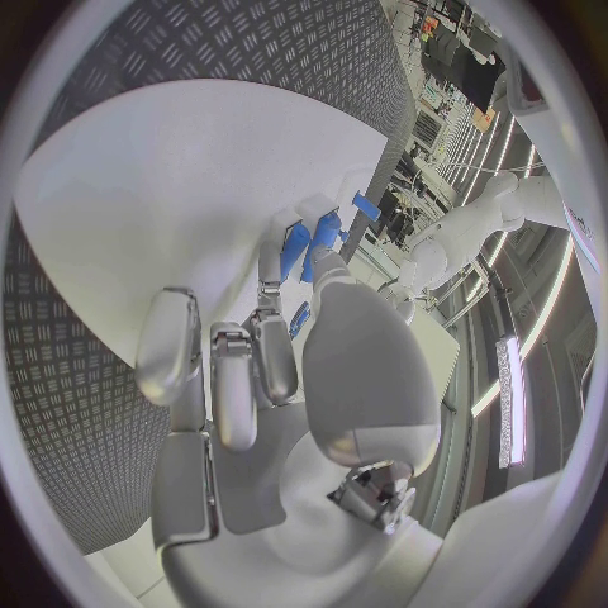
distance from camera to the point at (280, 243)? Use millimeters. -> About 118 mm from the camera.
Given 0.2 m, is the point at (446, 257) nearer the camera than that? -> no
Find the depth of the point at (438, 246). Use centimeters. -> It's roughly 29.6 cm from the lens.
